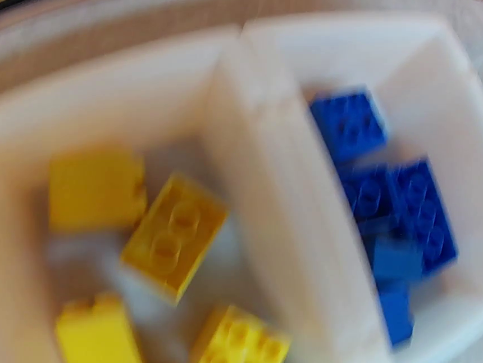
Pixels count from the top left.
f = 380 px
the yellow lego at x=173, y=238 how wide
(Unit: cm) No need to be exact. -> approx. 3 centimetres
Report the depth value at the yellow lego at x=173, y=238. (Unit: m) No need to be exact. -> approx. 0.17 metres
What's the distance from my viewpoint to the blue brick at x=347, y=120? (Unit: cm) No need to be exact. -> approx. 17 centimetres
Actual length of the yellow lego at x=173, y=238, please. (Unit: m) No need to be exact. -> approx. 0.05 metres
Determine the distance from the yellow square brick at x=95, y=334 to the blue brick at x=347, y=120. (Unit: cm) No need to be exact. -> approx. 15 centimetres
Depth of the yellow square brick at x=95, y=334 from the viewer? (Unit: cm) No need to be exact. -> approx. 15 centimetres
